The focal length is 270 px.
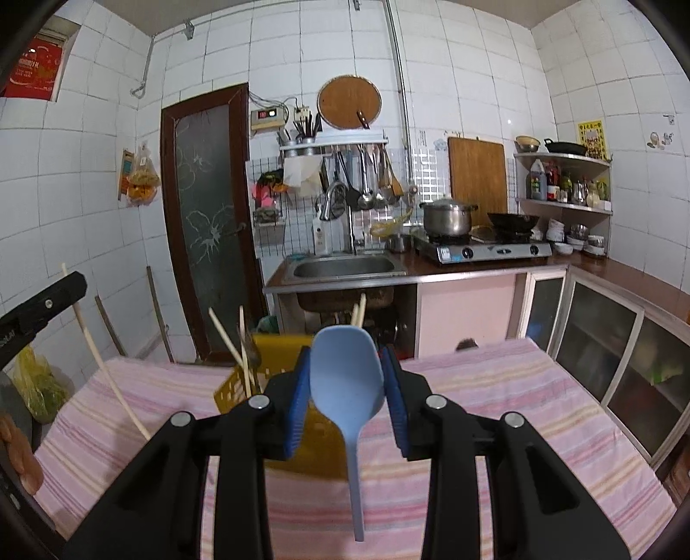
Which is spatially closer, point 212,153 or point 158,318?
point 212,153

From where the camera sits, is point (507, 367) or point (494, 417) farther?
point (507, 367)

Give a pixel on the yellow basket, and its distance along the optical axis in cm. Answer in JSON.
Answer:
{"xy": [276, 345], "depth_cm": 30.5}

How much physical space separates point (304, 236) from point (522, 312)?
1.273 m

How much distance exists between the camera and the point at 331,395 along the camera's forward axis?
0.094 m

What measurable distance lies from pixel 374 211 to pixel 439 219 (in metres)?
0.421

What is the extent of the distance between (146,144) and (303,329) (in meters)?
1.676

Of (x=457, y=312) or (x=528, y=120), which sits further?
(x=528, y=120)

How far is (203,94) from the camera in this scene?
3.959 ft

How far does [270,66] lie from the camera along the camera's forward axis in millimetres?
1188

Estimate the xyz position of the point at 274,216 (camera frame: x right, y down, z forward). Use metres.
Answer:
(-0.376, -0.351, 1.346)

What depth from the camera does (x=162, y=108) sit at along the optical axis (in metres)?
1.191

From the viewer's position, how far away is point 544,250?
109.7 cm

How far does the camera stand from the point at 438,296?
43.10 inches

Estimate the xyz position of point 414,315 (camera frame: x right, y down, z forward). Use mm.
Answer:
(296, 138, 1117)

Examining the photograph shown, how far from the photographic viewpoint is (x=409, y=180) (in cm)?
142.7

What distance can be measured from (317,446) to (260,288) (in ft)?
4.853

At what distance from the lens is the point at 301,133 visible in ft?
4.267
